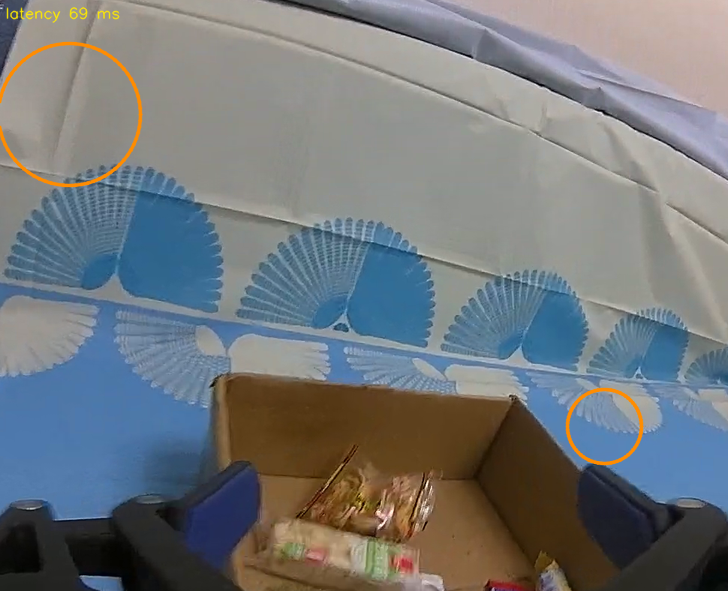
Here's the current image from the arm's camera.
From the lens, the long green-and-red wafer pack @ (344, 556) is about 0.36 metres away.
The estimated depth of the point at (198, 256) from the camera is 0.66 metres.
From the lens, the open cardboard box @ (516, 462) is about 0.48 metres away.
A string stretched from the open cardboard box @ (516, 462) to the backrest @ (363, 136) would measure 0.44 metres.
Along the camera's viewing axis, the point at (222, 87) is 0.62 metres out.
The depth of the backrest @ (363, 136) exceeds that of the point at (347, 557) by 0.33 metres.
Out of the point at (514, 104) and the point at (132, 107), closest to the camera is the point at (132, 107).
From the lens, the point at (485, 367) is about 0.82 metres away.
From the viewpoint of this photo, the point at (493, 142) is 0.76 metres away.
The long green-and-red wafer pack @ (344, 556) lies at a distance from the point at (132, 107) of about 0.53 metres.
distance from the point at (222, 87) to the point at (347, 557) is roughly 0.53 metres
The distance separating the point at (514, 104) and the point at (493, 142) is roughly 0.07 metres.
